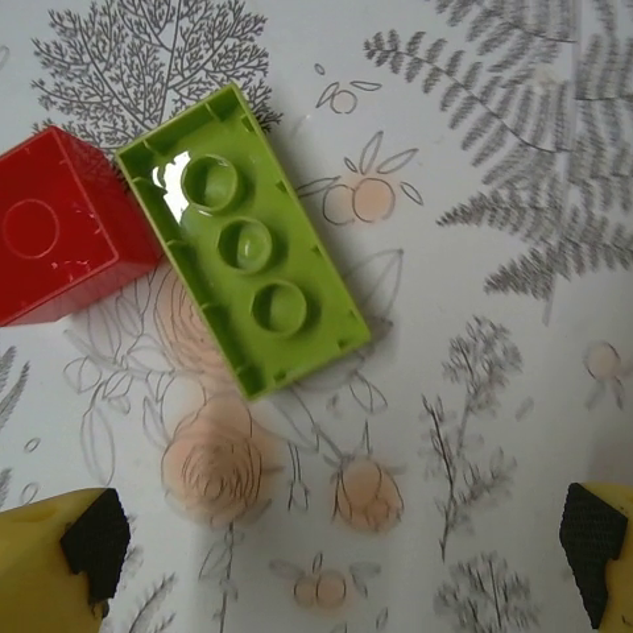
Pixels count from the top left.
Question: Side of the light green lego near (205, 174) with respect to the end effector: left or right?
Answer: Going by the photo, left.

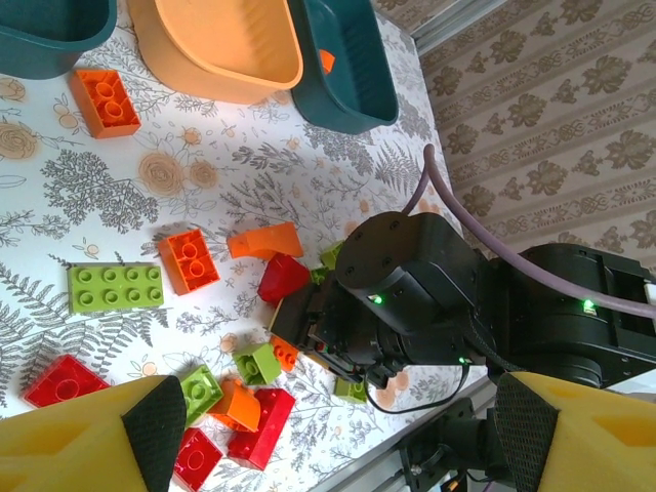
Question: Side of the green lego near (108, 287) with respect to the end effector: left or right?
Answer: Going by the photo, left.

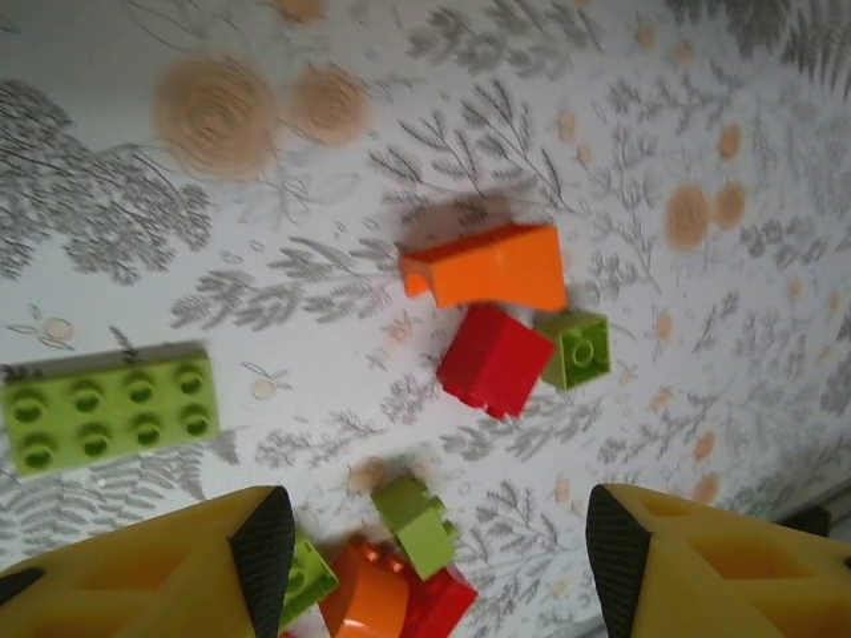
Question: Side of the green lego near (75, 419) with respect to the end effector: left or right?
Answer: Going by the photo, left.

